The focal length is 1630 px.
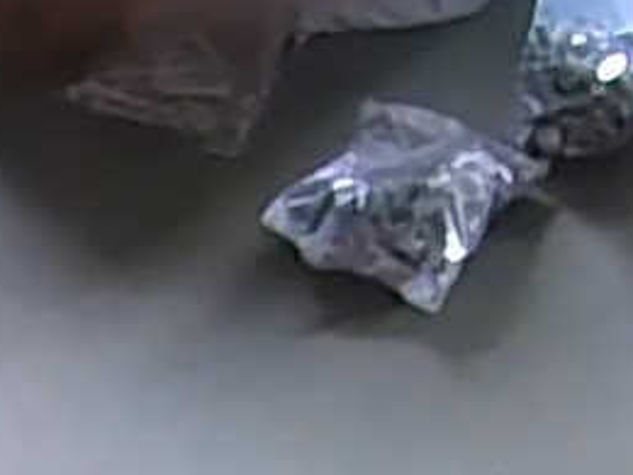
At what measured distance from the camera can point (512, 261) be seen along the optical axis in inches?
46.35

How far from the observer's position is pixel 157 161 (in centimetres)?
128.7

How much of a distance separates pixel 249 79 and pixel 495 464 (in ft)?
1.546

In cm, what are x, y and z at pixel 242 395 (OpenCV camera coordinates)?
(-4.7, 10.2, 107.3)

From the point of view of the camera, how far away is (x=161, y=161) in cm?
128.6

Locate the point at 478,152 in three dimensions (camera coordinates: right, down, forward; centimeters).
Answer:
(12.1, -6.4, 121.0)

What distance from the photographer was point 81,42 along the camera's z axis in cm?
136.6

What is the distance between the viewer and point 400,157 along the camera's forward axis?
1.189 m

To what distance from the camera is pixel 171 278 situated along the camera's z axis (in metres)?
1.179

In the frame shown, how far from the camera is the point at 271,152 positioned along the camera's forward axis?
4.232ft

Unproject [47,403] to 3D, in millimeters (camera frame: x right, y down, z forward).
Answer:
(-169, 105, 1071)

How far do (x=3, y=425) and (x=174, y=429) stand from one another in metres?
0.105

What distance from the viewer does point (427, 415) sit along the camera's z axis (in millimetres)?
1061

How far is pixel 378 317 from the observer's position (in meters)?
1.133
